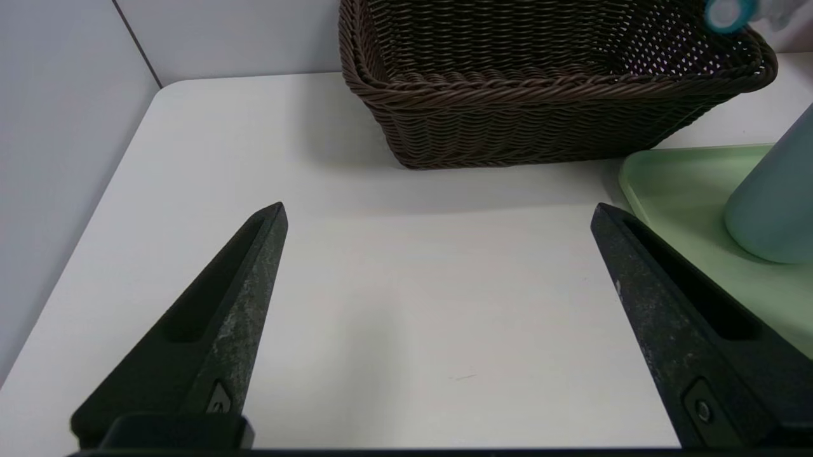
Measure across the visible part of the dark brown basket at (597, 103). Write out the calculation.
Real span ~ 27.1 cm
Opposite edges: (347, 84), (768, 84)
Span in pixels = 768 - 347 = 421 px
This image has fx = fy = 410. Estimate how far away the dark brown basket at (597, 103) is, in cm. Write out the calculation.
Depth = focal length * real span / span in pixels = 410 * 27.1 / 421 = 26.4 cm
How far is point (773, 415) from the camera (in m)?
0.060
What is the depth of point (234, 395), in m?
0.080
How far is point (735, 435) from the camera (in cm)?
6.7
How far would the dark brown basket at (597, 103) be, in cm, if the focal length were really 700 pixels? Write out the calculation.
Depth = focal length * real span / span in pixels = 700 * 27.1 / 421 = 45.1 cm
